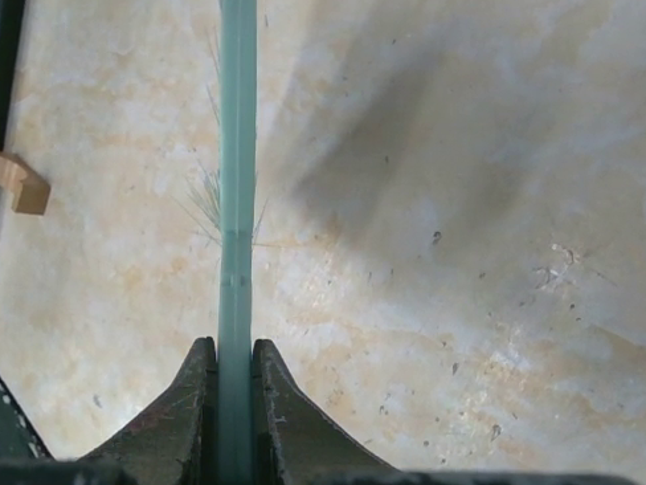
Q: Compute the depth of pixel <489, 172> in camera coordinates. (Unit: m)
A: 0.246
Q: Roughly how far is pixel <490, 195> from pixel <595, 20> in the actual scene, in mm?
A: 72
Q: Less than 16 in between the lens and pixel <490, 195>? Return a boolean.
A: True
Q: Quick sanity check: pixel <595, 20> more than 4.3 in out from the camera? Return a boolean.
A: True
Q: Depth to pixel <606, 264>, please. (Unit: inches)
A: 8.7
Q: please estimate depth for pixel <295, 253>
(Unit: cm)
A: 30.1
